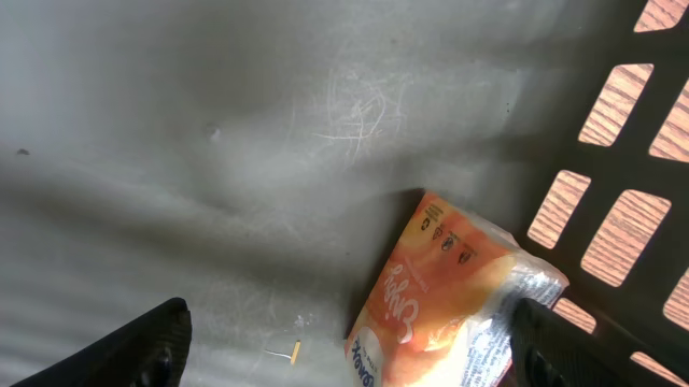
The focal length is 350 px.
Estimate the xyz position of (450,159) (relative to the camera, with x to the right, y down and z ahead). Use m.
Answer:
(0.040, -0.013, 0.133)

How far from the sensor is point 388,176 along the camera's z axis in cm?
13.3

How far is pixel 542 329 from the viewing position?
3.03 inches

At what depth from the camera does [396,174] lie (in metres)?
0.133

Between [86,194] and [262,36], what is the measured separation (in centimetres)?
8.4

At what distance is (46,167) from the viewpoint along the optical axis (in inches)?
4.72

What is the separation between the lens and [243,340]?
14.7 centimetres

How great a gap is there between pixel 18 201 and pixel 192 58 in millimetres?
80

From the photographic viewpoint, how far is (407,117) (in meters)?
0.128

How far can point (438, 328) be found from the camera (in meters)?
0.091

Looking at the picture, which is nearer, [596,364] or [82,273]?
[596,364]

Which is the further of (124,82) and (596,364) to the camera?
(124,82)

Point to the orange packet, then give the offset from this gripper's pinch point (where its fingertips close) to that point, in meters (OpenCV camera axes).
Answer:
[431,290], offset (0.026, -0.006, 0.005)

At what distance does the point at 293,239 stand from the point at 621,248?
0.169 metres

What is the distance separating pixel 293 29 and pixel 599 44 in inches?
4.22

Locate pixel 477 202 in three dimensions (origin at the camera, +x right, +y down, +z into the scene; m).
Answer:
(0.052, 0.003, 0.139)

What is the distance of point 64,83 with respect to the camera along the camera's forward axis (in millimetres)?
114

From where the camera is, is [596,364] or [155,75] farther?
[155,75]
